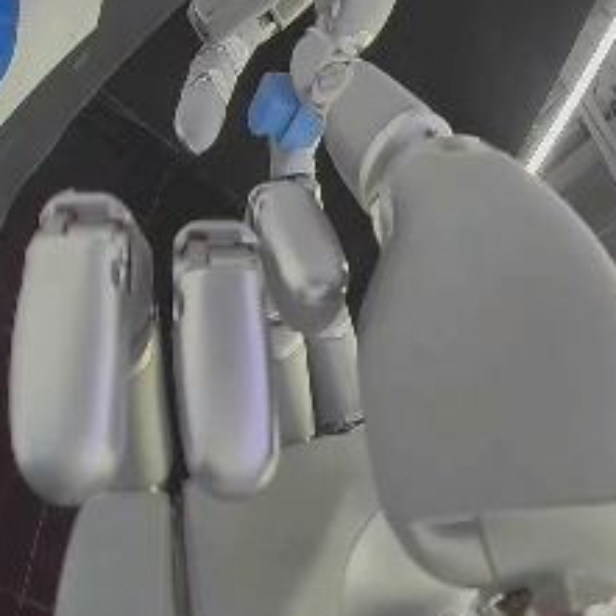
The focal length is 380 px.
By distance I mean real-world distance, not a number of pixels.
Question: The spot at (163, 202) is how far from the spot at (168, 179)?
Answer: About 1.9 in apart.

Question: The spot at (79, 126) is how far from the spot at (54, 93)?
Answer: About 21.6 in apart.

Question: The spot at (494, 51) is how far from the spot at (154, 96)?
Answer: About 39.7 in apart.

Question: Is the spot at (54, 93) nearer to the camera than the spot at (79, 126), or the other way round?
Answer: The spot at (54, 93) is nearer the lens.

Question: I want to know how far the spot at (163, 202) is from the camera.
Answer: Roughly 32.6 in.

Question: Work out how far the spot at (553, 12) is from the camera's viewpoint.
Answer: Roughly 35.1 in.

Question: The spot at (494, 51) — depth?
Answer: Looks like 37.6 in.

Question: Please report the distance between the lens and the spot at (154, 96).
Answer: The depth is 31.8 in.

